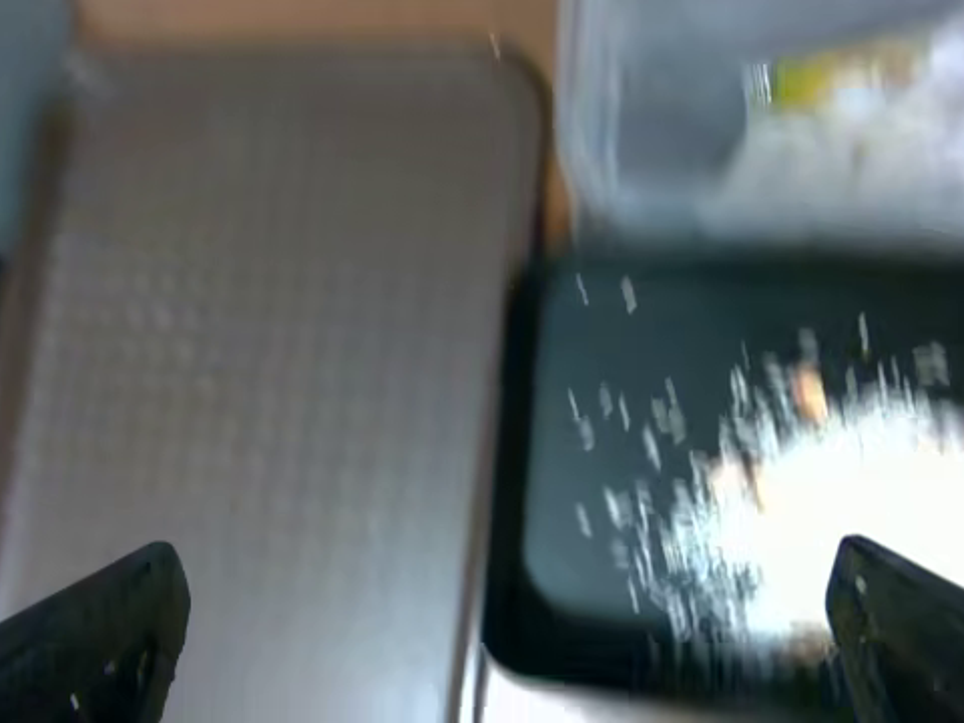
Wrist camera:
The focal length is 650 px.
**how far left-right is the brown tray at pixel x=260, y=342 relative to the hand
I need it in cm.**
12.6 centimeters to the left

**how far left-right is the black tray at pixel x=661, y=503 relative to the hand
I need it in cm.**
7.5 centimeters to the right

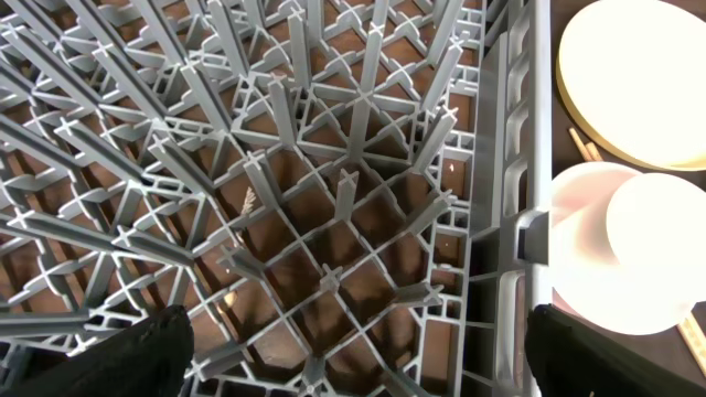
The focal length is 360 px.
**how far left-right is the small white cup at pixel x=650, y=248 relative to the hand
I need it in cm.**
16.7 centimeters to the right

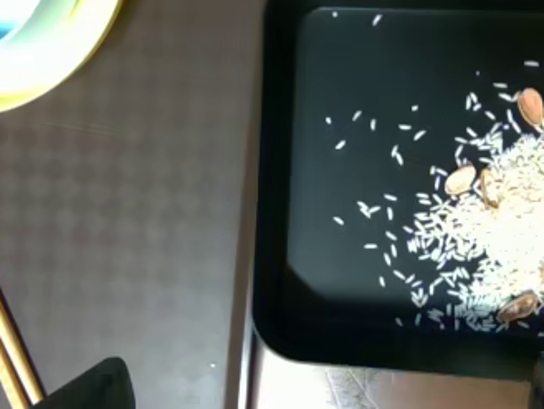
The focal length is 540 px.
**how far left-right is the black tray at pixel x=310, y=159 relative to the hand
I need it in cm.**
0.7 centimeters to the left

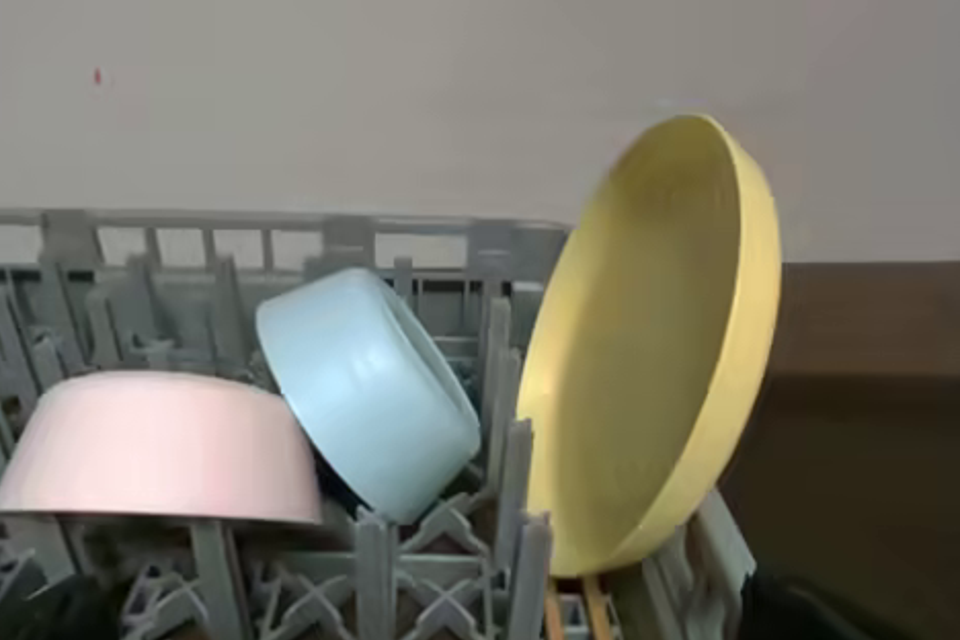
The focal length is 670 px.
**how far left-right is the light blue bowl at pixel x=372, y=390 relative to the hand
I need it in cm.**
1.7 centimeters to the left

